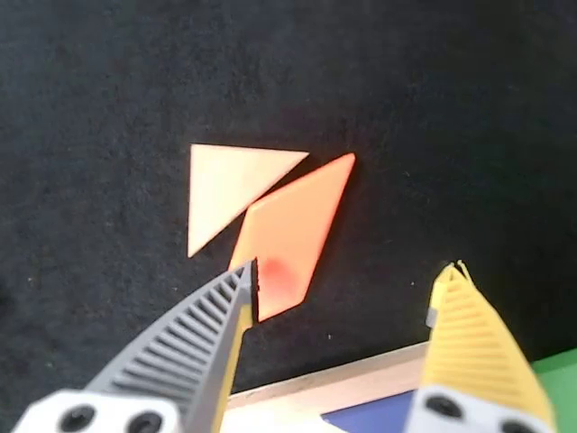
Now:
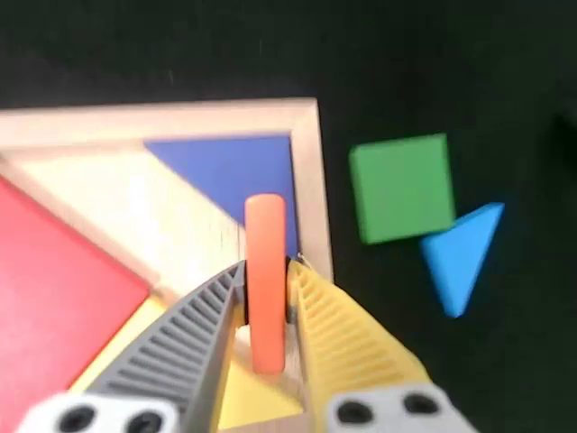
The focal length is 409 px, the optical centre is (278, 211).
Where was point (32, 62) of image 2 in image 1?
hidden
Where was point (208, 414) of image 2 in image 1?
on the gripper
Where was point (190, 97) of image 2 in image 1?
[349, 353]
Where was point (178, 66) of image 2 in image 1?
[332, 326]
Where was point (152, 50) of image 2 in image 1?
[304, 318]
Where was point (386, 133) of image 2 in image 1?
[574, 342]
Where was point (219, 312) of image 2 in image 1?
on the gripper
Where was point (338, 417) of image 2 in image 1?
on the gripper
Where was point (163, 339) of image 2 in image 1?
on the gripper
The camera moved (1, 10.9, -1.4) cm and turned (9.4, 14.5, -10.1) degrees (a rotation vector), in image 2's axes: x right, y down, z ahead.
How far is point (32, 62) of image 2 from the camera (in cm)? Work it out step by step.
Same point in image 1: hidden, so can't triangulate
Estimated depth ≈ 13.2 cm
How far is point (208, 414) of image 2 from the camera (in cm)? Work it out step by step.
Same point in image 1: it moves with the camera, so can't triangulate
Estimated depth ≈ 8.5 cm
